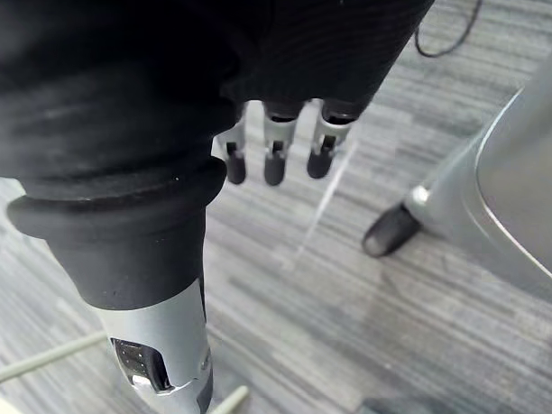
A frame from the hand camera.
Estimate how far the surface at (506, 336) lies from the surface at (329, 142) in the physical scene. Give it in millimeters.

572mm.

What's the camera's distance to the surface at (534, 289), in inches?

8.4in.

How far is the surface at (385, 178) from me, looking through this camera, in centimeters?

57.7cm.

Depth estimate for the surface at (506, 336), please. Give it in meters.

0.484m.

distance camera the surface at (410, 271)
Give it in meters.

0.546m.

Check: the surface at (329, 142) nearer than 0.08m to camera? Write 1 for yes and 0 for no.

0

